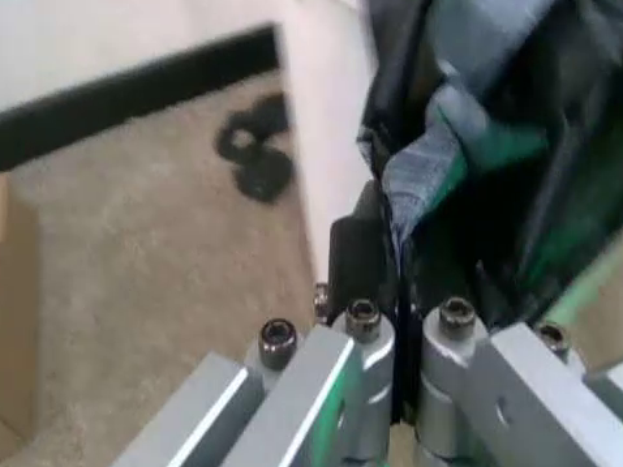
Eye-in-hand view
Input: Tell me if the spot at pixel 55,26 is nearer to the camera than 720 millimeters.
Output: yes
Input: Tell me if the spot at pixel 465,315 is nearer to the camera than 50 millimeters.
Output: no
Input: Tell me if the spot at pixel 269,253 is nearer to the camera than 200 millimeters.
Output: no
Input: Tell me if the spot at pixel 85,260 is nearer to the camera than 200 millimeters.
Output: no
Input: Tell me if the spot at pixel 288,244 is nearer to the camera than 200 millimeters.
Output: no
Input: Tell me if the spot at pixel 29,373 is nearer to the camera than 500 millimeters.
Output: yes
